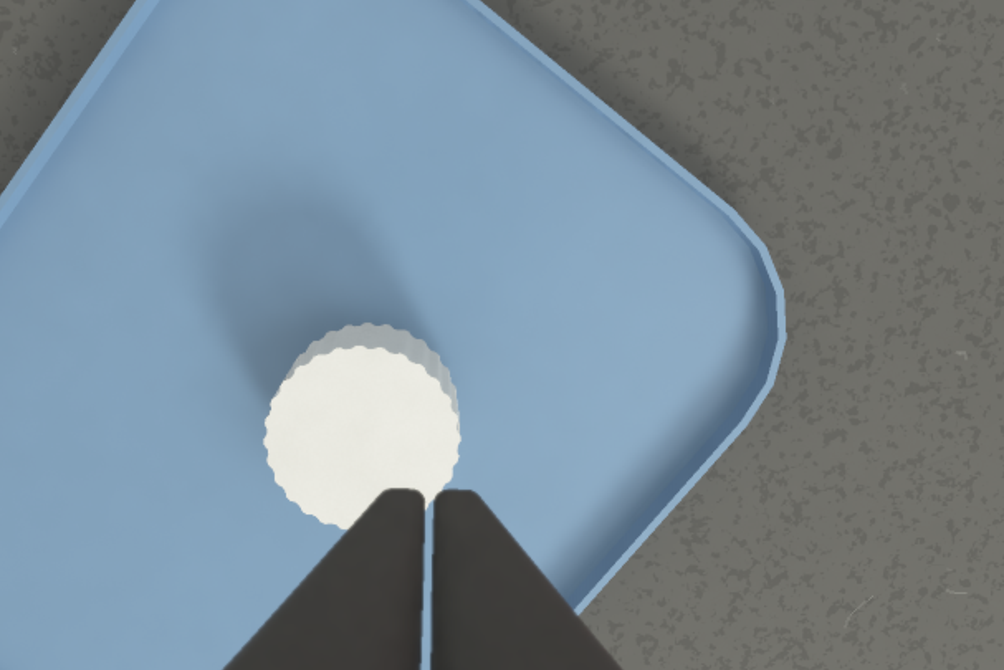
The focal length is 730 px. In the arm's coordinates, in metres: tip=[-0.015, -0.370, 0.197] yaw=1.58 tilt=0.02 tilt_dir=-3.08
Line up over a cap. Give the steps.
Cap: at (363, 422)
Where the gripper would land: (434, 313)
Offset right in the picture: about -0.020 m
Offset up in the picture: about -0.026 m
Picture right, in the arm's axes = (cos(yaw), sin(yaw)) = (cos(1.58), sin(1.58)) = (-0.009, 1.000)
Picture up, in the arm's axes = (-sin(yaw), cos(yaw)) = (-1.000, -0.009)
Move = offset right * picture right + offset up * picture up = -0.020 * (-0.009, 1.000) + (-0.026) * (-1.000, -0.009) = (0.026, -0.020) m
Target = tip + move = (-0.015, -0.370) + (0.026, -0.020) = (0.011, -0.390) m
Length of the move = sqrt(0.026^2 + (-0.020)^2) = 0.033 m
Lined up already (within 0.02 m)? 0.033 >= 0.02, so no
